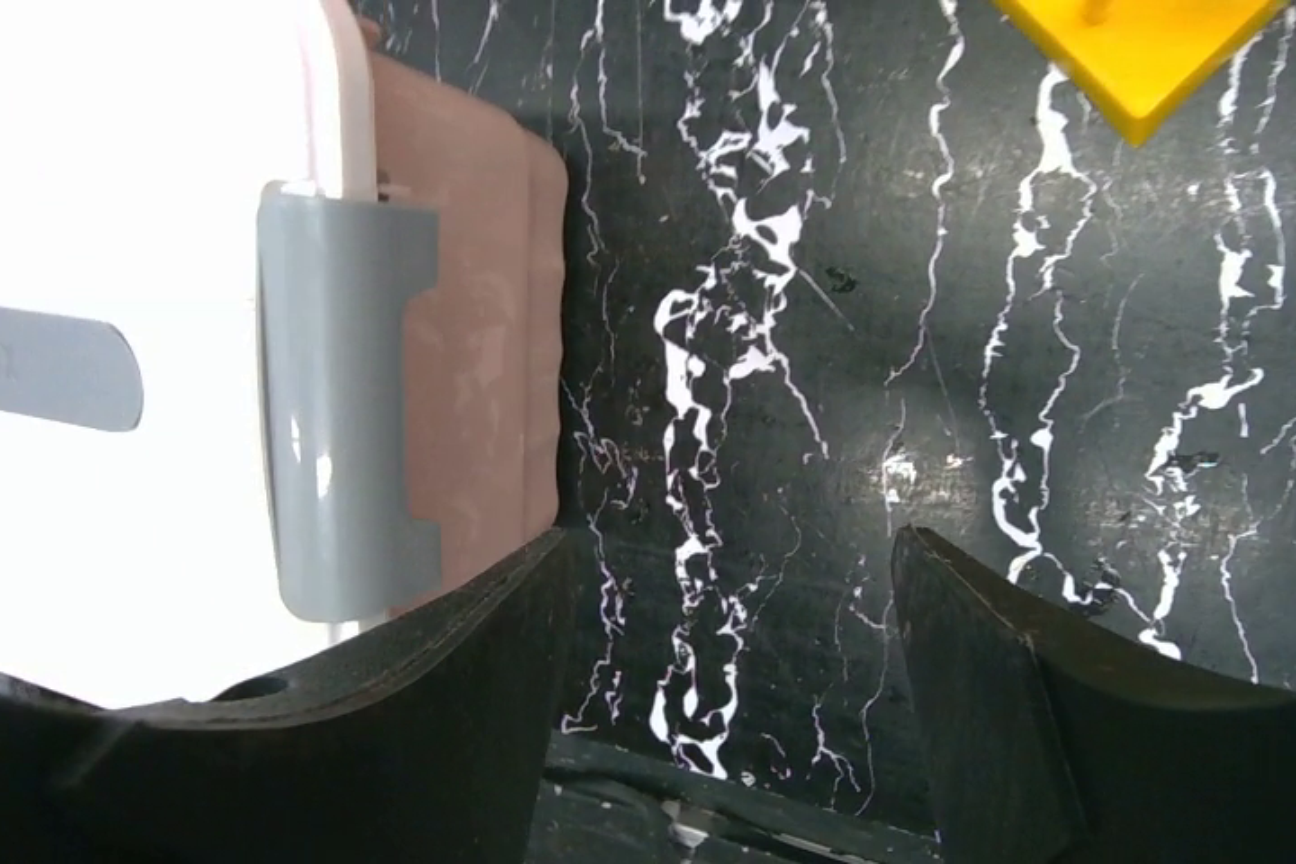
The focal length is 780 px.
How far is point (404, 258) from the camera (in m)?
0.19
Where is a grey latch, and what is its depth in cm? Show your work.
Location: (348, 251)
Edge pixels: (347, 201), (351, 619)
Size in the image = sqrt((351 - 347)^2 + (619 - 201)^2) = 418 px
Actual size: about 10.2 cm
Depth = focal length * actual size / size in the image = 780 * 10.2 / 418 = 19.0 cm
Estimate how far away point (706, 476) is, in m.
0.33
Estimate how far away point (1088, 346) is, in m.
0.27
